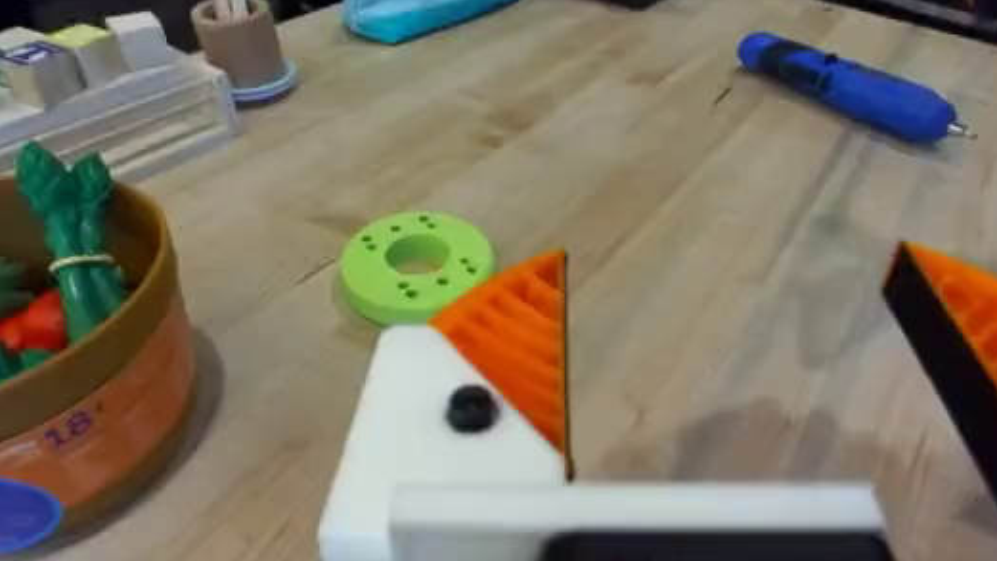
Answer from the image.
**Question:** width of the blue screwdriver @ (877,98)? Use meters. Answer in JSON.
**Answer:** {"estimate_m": 0.041}

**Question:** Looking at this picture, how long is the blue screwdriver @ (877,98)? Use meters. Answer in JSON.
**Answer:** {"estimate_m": 0.222}

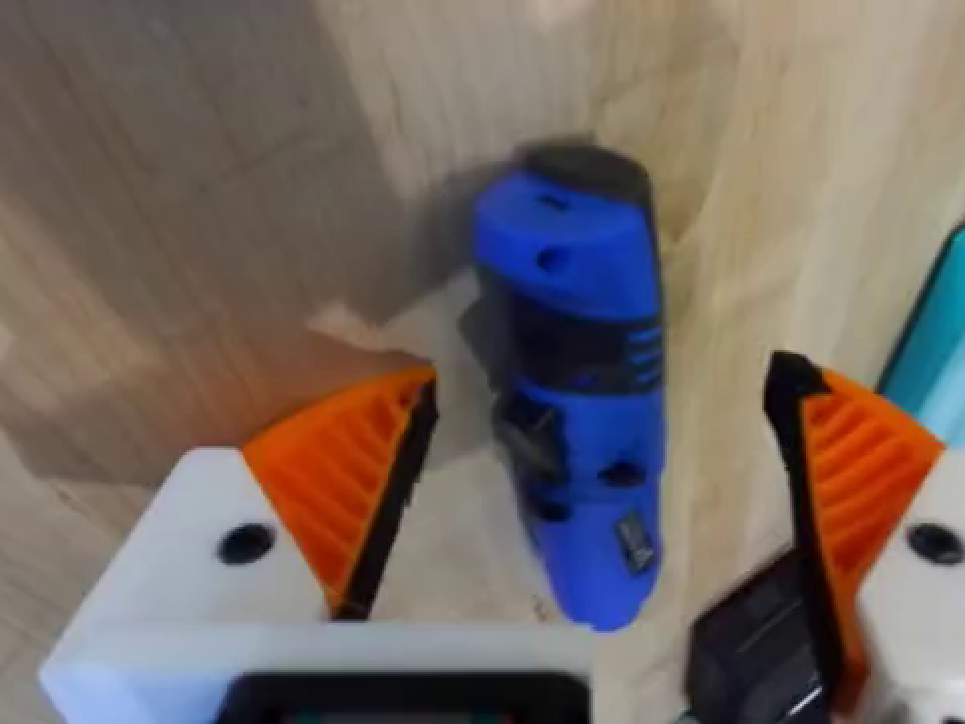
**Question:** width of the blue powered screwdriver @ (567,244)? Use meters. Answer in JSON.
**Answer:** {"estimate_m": 0.042}

